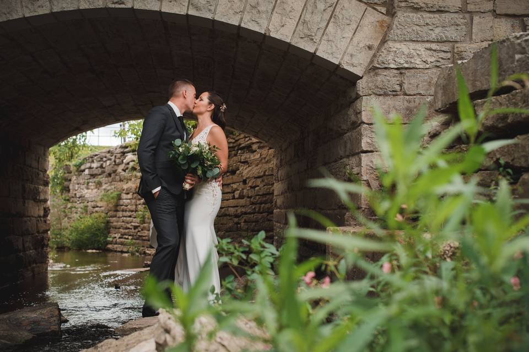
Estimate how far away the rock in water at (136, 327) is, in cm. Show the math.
Edges: (115, 332), (158, 317)
Actual size ~ 30.7 cm
Size in the image = sqrt((158 - 115)**2 + (332 - 317)**2) = 46 px
Focal length ~ 460 px
Depth = focal length * actual size / size in the image = 460 * 30.7 / 46 = 307.0 cm
